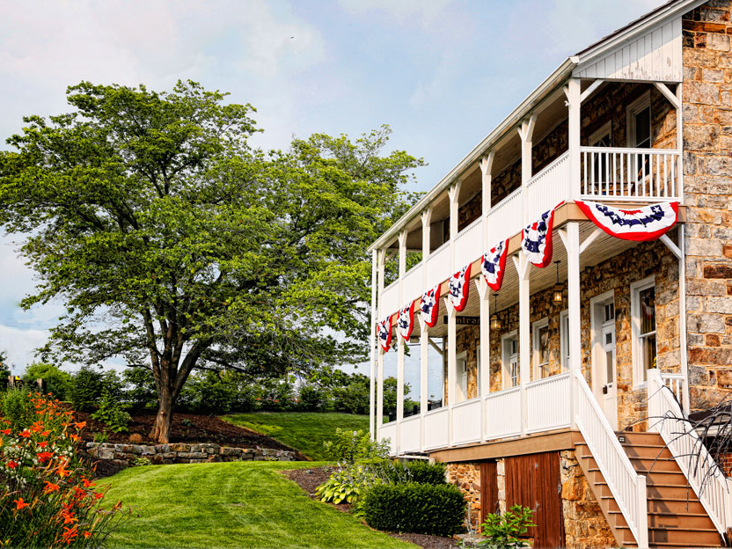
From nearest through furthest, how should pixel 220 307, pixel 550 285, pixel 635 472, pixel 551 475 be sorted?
pixel 635 472 → pixel 551 475 → pixel 550 285 → pixel 220 307

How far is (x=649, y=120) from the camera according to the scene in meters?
14.5

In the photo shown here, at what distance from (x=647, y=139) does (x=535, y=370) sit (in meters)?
5.88

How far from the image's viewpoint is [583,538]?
11.7 m

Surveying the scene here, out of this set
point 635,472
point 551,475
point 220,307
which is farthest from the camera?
point 220,307

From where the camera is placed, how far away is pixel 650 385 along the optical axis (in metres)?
12.4

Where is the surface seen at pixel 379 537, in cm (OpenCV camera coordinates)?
(22, 422, 1373)

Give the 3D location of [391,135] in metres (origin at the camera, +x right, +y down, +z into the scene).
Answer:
(0.90, -4.80, 29.59)

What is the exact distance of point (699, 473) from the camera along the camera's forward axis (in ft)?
37.0

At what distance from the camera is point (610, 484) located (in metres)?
10.9

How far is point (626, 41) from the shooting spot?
13047mm

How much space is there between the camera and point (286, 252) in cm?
2658

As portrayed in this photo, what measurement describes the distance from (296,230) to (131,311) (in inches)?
233

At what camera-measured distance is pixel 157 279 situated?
26.4 metres

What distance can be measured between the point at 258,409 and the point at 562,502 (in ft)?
79.9

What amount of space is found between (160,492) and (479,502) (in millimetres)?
6194

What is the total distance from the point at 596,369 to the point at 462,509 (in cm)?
354

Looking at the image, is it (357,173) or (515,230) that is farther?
(357,173)

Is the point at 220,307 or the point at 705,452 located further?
the point at 220,307

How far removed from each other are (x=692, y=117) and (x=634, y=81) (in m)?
1.18

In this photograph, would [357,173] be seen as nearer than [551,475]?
No

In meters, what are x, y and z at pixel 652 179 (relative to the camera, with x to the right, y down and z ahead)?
(4.50, -1.49, 13.43)

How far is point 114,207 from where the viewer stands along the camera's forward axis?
2745cm
